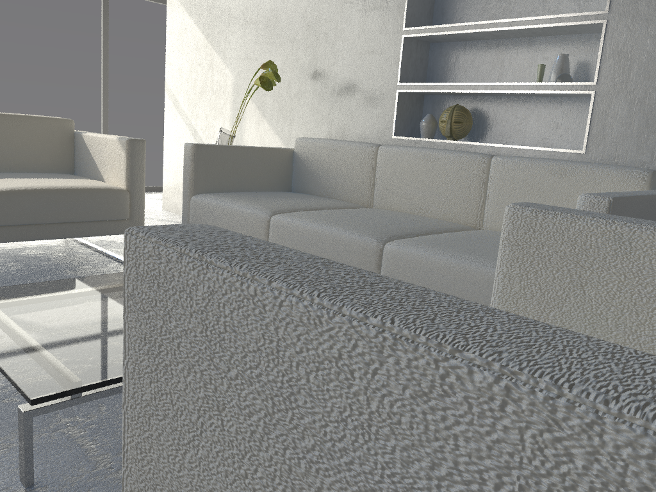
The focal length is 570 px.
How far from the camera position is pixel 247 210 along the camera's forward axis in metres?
2.29

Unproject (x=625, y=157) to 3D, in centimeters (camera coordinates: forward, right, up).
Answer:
(206, 108, 32)

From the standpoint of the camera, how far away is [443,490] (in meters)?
0.27

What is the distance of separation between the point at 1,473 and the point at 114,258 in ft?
5.82

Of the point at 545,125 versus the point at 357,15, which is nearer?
the point at 545,125

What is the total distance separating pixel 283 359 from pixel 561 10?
8.22 ft

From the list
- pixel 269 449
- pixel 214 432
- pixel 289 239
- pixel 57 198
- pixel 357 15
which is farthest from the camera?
pixel 357 15

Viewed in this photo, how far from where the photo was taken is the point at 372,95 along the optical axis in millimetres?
2859

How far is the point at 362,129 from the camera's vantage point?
2.93m

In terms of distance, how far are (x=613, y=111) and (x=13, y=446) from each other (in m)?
2.12

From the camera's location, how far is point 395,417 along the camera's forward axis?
29 cm

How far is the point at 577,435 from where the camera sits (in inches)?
8.7

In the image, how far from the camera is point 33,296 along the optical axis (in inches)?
60.6

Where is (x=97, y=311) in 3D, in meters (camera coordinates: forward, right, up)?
(1.46, -0.59, -0.17)

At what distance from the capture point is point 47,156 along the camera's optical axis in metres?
2.88

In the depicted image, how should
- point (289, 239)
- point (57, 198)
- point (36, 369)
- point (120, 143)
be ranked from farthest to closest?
point (120, 143), point (57, 198), point (289, 239), point (36, 369)

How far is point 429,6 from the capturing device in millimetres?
2784

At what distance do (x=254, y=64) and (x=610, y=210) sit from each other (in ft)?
8.66

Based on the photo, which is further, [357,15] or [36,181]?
[357,15]

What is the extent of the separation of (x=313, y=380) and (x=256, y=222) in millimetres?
1948

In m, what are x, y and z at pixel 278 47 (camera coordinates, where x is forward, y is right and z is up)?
(3.33, -0.29, 1.16)

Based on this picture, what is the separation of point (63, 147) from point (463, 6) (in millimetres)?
2115
